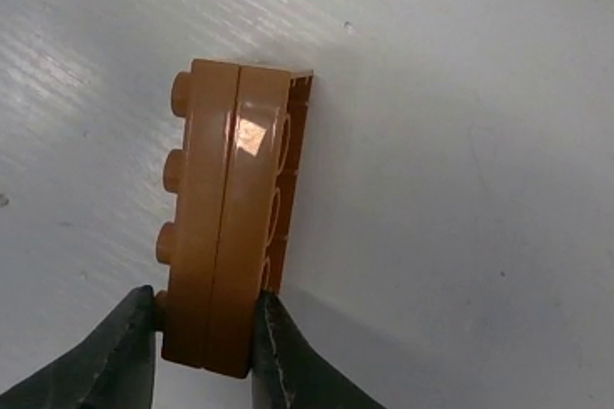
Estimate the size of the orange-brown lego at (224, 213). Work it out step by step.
Real span: about 6.4 cm
Edges: (203, 368), (244, 66)
Span in the image = sqrt((244 - 203)^2 + (368 - 66)^2) = 305 px
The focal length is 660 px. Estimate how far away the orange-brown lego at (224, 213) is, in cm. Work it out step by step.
Depth = focal length * real span / span in the image = 660 * 6.4 / 305 = 13.8 cm
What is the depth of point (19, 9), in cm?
16.4
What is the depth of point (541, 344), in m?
0.157
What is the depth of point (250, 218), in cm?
13.5
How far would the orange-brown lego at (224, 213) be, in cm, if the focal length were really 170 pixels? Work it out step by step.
Depth = focal length * real span / span in the image = 170 * 6.4 / 305 = 3.6 cm
